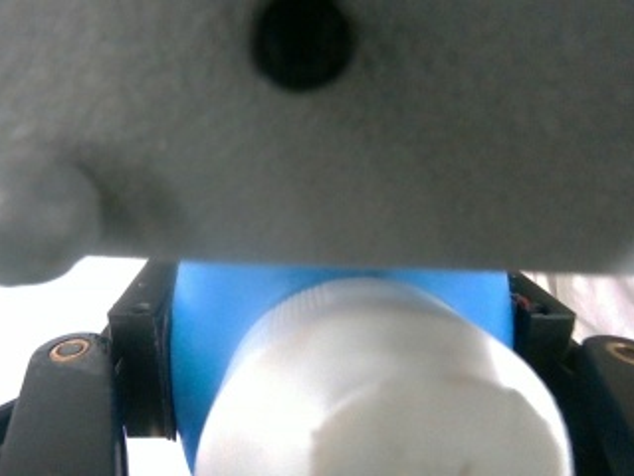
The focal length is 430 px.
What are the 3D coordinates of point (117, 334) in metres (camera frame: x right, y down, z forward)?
(-0.034, 0.016, 0.070)

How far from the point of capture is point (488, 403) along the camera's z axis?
51 mm

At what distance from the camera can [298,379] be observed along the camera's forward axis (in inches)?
2.08

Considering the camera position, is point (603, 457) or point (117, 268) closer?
point (603, 457)

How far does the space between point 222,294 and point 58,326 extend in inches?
10.98

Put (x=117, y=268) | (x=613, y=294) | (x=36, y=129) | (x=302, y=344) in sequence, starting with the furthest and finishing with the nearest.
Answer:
(x=613, y=294) → (x=117, y=268) → (x=302, y=344) → (x=36, y=129)

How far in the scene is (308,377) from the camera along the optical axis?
53 millimetres

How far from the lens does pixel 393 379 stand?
0.051m

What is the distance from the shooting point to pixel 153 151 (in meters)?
0.044

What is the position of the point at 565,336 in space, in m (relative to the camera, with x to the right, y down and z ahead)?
(0.042, 0.017, 0.077)

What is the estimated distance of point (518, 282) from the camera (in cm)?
8.5

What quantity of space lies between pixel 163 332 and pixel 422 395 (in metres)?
0.045

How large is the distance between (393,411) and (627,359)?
4.4 centimetres

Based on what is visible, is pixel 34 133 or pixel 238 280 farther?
pixel 238 280

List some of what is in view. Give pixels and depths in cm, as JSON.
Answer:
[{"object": "white cap", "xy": [383, 395], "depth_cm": 5.0}]

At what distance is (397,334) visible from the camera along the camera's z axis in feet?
0.183

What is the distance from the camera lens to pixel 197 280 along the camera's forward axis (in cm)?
7.1
